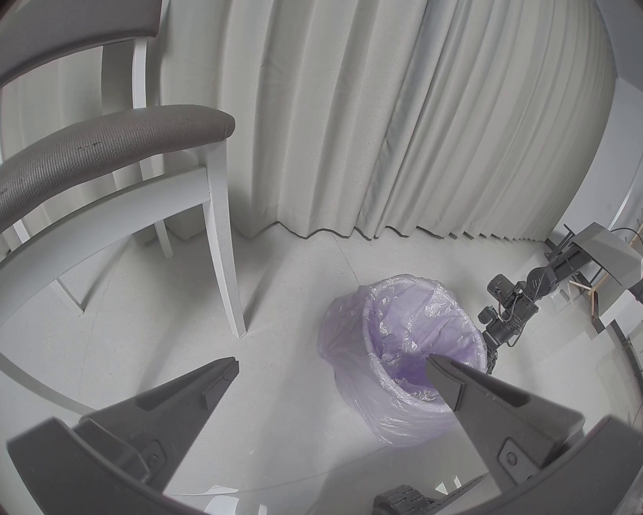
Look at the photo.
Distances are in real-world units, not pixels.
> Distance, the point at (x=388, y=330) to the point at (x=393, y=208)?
Approx. 0.649 metres.
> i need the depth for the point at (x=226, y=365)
Approx. 0.082 metres.
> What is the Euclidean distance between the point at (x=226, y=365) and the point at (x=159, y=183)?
Approx. 0.173 metres.
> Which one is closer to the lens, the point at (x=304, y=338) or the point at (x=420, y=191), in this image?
The point at (x=304, y=338).
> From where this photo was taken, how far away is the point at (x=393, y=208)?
Approx. 0.860 metres.
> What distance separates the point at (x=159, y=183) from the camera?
Approx. 0.151 metres.
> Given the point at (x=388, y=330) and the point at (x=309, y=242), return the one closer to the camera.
The point at (x=388, y=330).
